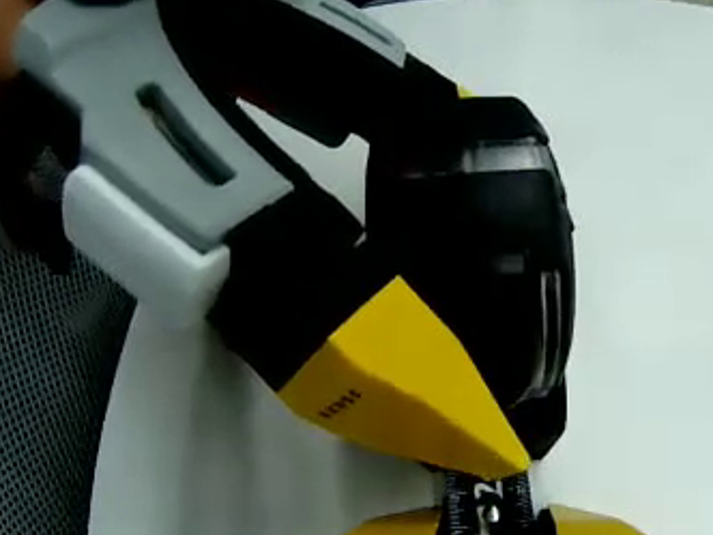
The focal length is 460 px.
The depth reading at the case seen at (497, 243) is 8 cm.
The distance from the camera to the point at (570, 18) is 32 cm.
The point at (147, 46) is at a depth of 8 cm.
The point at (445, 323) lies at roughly 8 cm from the camera.
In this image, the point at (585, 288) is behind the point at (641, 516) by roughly 5 cm.
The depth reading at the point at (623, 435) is 12 cm.
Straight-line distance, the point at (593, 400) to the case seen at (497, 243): 8 cm.
